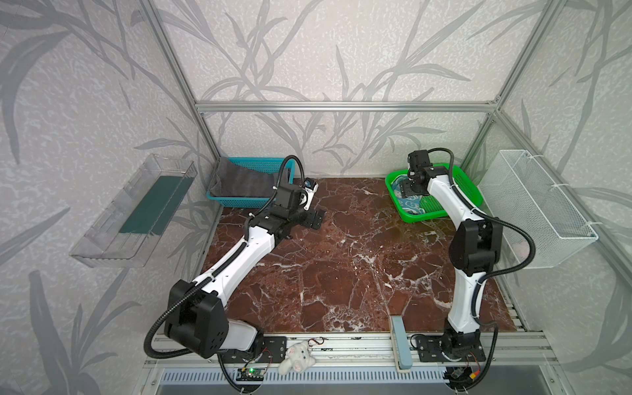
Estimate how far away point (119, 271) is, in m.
0.655
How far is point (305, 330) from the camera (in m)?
0.792
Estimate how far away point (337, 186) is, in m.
1.202
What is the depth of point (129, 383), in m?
0.696
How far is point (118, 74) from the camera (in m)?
0.643
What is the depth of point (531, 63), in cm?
82.9
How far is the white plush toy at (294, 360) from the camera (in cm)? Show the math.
Real size: about 9.8 cm
Opposite edges: (278, 367), (309, 352)
Size in pixels = sqrt((309 - 278)^2 + (367 - 352)^2) = 34 px
Focal length: about 240 px
Depth = focal length * real size / size in pixels = 240 * 9.8 / 34 = 69.2 cm
